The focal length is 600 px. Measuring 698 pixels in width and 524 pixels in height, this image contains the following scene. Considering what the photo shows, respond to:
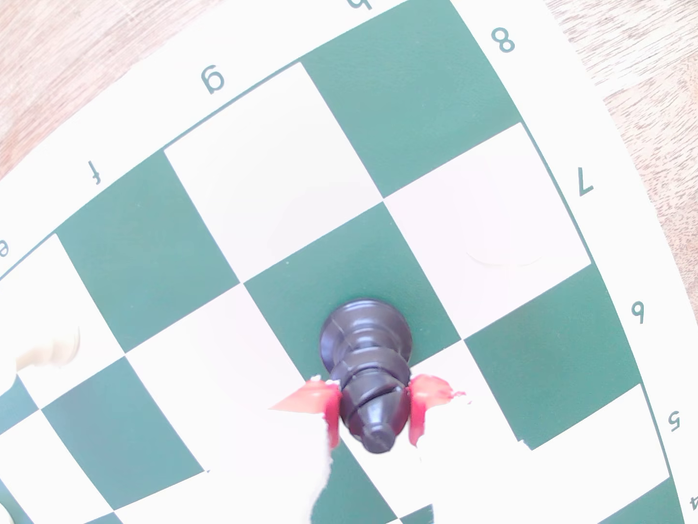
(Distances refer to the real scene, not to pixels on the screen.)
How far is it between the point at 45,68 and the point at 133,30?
0.028 meters

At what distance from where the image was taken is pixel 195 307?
5.49 inches

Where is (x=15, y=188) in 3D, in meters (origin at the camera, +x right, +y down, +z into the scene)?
(-0.089, -0.020, 0.136)

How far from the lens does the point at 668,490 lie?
14.6 centimetres

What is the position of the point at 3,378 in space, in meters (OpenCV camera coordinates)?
(-0.078, 0.026, 0.112)

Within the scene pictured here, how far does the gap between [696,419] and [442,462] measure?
9.9 centimetres

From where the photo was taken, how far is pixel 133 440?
0.147 meters

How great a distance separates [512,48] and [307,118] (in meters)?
0.051

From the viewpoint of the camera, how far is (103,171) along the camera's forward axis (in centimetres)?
13.4

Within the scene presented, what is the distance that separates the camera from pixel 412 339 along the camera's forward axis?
0.456ft

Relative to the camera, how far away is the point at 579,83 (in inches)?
5.01

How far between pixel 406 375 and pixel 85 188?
89 mm

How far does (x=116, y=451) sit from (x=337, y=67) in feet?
0.382

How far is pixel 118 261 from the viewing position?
5.44 inches

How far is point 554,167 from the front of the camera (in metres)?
0.131

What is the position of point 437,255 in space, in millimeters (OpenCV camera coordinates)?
(20, -2, 135)

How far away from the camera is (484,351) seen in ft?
0.457

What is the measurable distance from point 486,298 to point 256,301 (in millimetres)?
54
